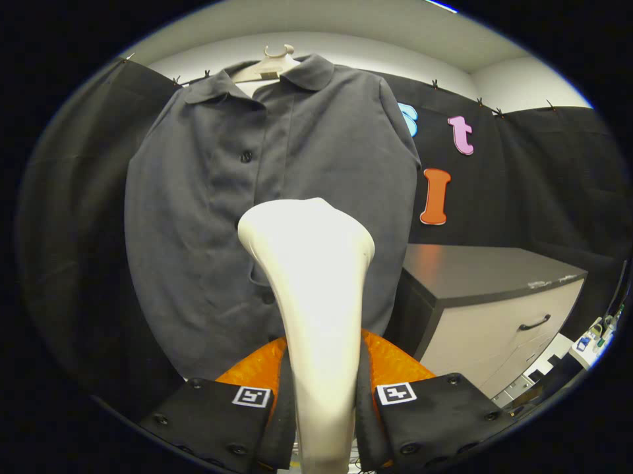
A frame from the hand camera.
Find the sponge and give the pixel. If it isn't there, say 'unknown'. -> unknown
